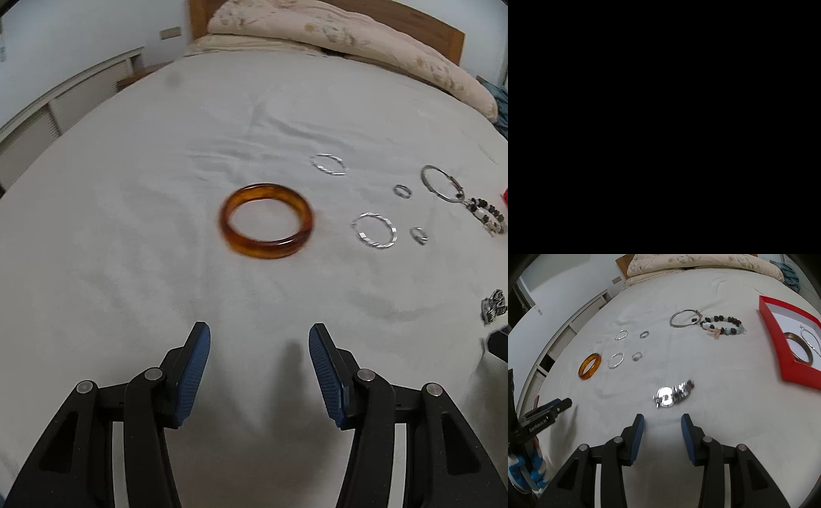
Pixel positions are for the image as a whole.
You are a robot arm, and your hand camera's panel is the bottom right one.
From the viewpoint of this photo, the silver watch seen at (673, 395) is 14 cm away.
